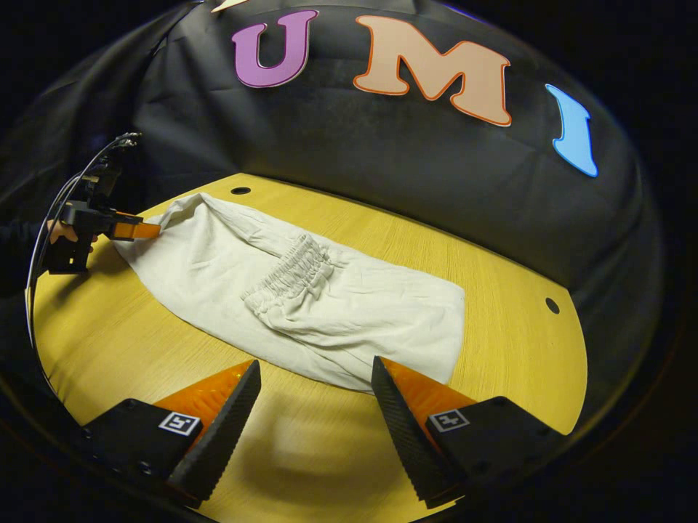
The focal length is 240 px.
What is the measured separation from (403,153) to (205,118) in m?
0.677

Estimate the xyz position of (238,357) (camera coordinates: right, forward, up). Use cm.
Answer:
(-13.1, 23.8, -13.3)

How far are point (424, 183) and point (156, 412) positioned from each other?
621 millimetres

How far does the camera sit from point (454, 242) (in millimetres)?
558

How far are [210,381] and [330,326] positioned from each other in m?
0.167

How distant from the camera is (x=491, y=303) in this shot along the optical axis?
1.264 ft

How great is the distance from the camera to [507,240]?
52.1cm

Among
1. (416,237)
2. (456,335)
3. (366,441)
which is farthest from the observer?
(416,237)

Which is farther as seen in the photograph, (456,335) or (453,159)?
(453,159)

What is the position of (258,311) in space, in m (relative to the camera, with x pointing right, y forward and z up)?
(-0.117, 0.281, -0.074)

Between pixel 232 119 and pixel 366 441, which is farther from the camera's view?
pixel 232 119

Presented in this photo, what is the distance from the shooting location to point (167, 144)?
0.624m

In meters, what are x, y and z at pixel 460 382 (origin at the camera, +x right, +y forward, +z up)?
(0.154, 0.243, -0.175)

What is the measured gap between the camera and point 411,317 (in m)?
0.280

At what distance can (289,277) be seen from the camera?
0.298 metres

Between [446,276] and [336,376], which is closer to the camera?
[336,376]

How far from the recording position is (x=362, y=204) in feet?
2.145

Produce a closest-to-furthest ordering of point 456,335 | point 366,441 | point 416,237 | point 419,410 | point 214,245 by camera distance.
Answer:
point 419,410, point 366,441, point 456,335, point 214,245, point 416,237

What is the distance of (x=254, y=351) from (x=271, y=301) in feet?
0.252

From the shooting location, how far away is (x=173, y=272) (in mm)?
330

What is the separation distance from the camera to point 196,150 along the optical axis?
652 mm

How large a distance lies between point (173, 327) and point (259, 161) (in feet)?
2.060

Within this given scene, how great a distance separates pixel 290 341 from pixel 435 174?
1.676ft
